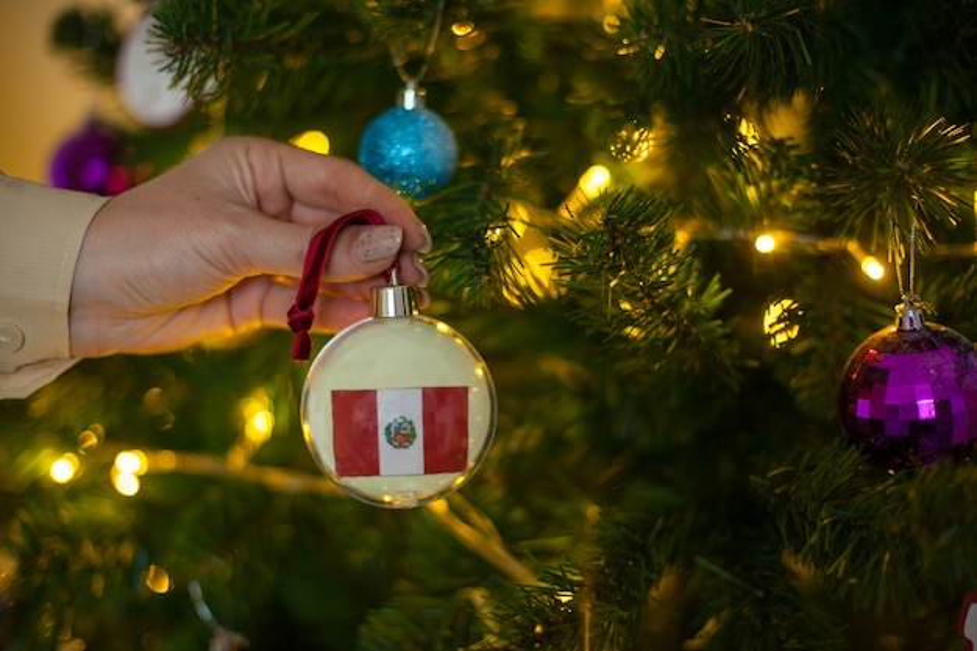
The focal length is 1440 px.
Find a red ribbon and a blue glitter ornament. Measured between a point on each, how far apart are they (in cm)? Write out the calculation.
Red ribbon: pixel (316, 275), depth ≈ 54.6 cm
Blue glitter ornament: pixel (409, 147), depth ≈ 58.5 cm
Gap across the image ≈ 6.3 cm
Depth gap = 58.5 - 54.6 = 3.9 cm
Distance = √(gap across the image² + depth gap²) = √(6.3² + 3.9²) = 7.4 cm
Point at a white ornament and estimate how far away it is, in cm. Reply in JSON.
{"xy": [398, 406], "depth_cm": 53.2}
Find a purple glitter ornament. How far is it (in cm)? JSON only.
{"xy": [89, 163], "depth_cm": 83.2}
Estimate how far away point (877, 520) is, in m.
0.47
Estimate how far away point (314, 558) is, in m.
0.73
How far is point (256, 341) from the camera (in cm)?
72.9
